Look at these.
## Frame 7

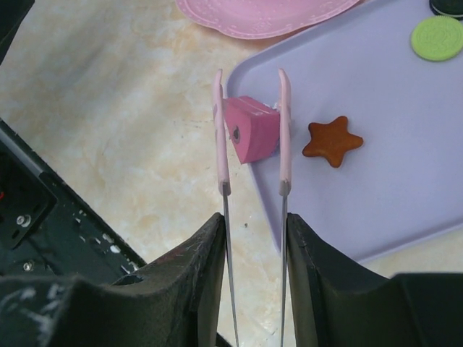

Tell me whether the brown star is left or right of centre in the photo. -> right
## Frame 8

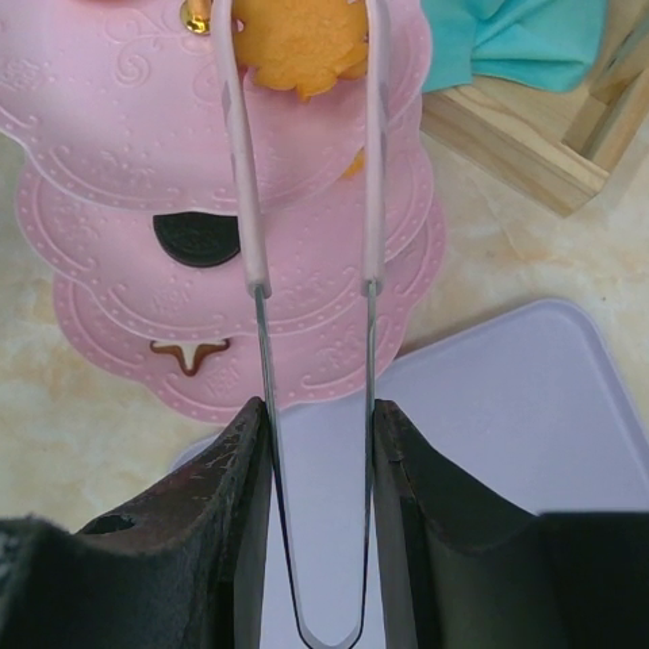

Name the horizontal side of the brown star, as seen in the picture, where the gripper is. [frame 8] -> right
